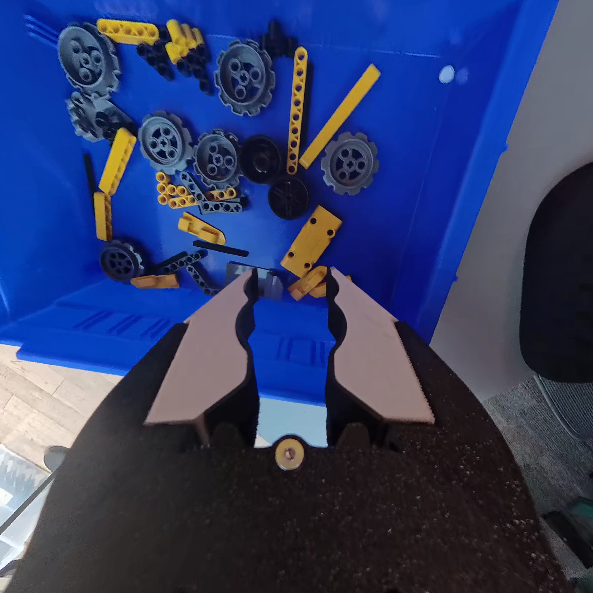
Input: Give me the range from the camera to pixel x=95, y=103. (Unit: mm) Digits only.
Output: 178
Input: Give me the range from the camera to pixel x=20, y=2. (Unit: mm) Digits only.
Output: 144
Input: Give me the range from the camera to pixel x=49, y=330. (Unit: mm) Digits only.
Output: 166
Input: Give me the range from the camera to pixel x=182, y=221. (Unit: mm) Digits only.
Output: 201
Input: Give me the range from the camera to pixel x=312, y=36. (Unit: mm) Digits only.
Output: 152
